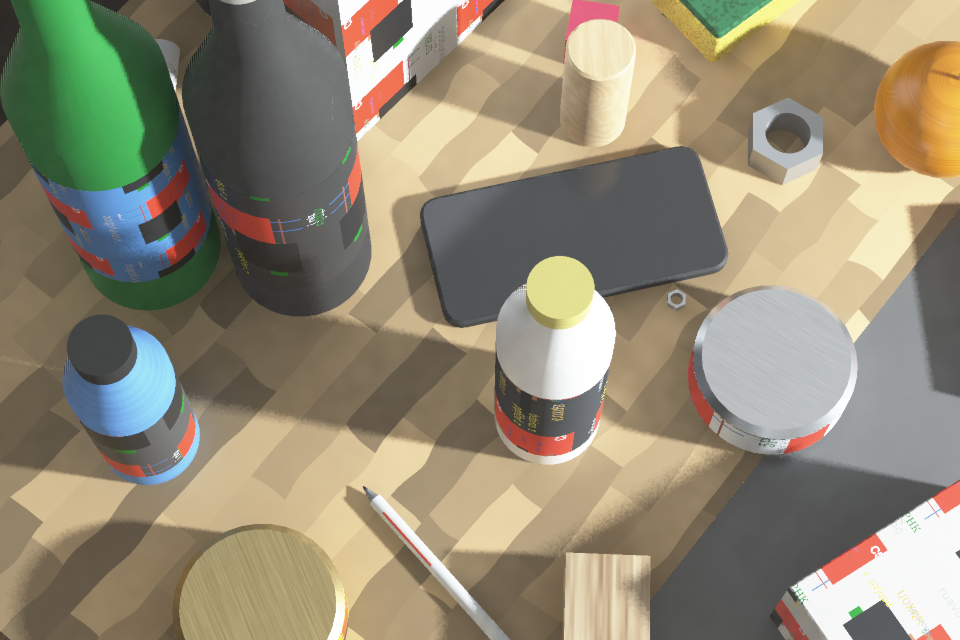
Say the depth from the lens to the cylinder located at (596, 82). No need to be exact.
962 mm
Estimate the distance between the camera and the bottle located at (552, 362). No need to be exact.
839 mm
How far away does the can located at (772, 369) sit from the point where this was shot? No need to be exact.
947 mm
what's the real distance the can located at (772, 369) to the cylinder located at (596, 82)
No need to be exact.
175 mm
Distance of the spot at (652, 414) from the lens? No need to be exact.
975 mm
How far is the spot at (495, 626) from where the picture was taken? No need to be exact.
927 mm
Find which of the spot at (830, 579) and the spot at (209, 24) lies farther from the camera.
The spot at (209, 24)
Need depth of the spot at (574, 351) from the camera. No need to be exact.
835 mm
